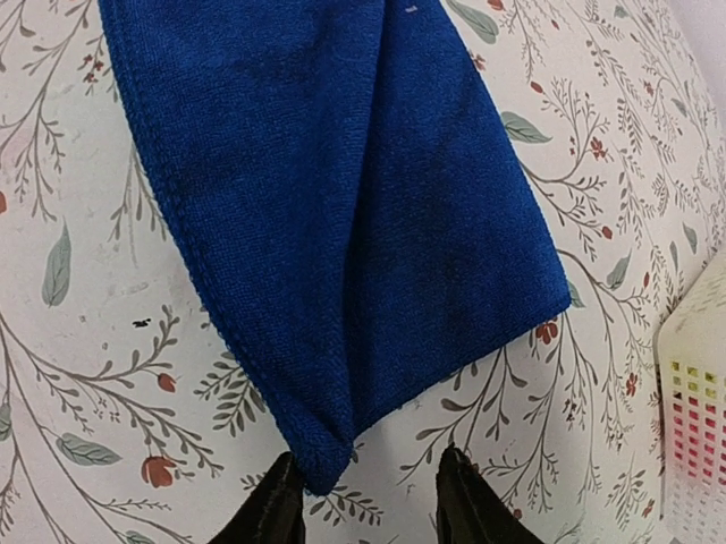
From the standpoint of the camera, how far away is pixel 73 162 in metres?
0.099

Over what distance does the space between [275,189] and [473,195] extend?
0.243 ft

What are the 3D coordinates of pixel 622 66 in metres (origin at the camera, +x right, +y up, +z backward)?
(0.179, 0.141, -0.202)

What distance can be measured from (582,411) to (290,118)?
0.189m

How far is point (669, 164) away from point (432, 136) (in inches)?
8.36

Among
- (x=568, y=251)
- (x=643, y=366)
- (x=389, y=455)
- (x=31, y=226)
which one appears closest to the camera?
(x=31, y=226)

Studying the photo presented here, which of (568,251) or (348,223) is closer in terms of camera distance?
(348,223)

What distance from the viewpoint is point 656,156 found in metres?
0.207

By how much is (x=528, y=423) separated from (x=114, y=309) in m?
0.170

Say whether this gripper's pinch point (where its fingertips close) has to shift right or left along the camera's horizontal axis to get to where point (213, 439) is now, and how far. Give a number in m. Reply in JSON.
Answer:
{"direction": "left", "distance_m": 0.051}

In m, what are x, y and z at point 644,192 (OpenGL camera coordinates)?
(0.176, 0.049, -0.196)

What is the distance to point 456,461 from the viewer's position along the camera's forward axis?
0.081 meters

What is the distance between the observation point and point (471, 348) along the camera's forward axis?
139mm

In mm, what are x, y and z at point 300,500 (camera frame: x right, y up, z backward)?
(-18, -63, -91)

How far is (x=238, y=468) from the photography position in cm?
11.3

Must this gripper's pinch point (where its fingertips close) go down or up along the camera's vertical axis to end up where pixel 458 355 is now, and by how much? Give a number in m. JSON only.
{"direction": "up", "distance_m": 0.021}

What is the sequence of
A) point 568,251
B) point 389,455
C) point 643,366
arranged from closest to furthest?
point 389,455
point 568,251
point 643,366

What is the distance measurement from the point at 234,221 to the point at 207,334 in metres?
0.036

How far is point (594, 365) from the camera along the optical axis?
17.1 cm

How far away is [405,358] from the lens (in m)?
0.130

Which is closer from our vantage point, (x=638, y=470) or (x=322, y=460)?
(x=322, y=460)

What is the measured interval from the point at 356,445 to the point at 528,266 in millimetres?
95

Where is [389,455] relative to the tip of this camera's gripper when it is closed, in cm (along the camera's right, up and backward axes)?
(0.8, -1.6, -3.8)

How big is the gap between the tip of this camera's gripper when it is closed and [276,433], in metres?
0.040

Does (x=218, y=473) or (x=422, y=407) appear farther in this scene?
(x=422, y=407)

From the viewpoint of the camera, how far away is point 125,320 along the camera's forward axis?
0.104 metres

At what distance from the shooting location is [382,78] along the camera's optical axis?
131mm
